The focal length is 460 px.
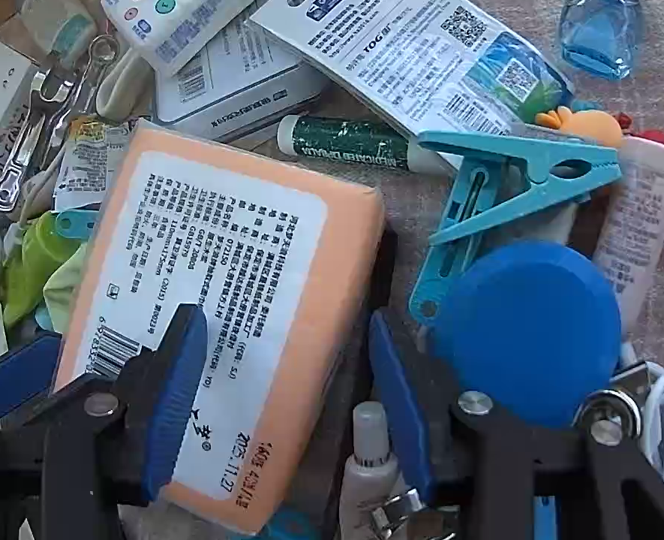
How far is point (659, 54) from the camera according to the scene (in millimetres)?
121

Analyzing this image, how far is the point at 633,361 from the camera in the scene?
0.11 m

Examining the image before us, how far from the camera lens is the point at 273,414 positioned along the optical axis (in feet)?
0.41

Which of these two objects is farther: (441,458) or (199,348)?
(199,348)

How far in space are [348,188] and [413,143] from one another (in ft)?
0.11

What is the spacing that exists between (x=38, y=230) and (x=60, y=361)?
68 mm

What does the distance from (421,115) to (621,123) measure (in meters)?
0.07

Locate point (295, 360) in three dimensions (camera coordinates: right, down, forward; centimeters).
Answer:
(-0.9, 2.5, 12.3)

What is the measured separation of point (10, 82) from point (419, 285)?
29.1 cm

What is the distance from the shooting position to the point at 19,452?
0.216 ft

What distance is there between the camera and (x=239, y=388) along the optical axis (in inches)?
4.91

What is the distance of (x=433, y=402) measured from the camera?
0.09 m

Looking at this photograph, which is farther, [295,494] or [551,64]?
[295,494]

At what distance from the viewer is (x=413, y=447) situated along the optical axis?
8.2 centimetres

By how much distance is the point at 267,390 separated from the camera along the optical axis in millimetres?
124

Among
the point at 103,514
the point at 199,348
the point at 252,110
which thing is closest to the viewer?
the point at 103,514

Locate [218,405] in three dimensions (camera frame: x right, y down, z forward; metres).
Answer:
(-0.031, 0.039, 0.125)

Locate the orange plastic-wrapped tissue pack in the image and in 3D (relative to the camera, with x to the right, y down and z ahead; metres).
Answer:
[226, 297], at (-0.029, 0.008, 0.127)
